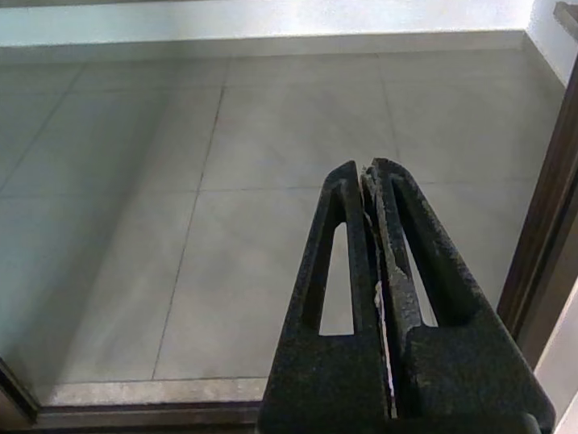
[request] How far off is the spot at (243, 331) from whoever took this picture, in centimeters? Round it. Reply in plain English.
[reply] The spot at (243, 331) appears at a camera distance of 110 centimeters.
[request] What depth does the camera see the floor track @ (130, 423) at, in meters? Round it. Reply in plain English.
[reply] The camera sees the floor track @ (130, 423) at a depth of 0.99 meters.
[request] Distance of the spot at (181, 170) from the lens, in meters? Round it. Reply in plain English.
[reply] The camera is separated from the spot at (181, 170) by 1.43 meters.
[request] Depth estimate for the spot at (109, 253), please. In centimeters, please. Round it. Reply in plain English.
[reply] The spot at (109, 253) appears at a camera distance of 127 centimeters.
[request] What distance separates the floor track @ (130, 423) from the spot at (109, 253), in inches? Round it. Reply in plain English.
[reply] The Euclidean distance from the floor track @ (130, 423) to the spot at (109, 253) measures 17 inches.
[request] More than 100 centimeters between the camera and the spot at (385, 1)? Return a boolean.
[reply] true
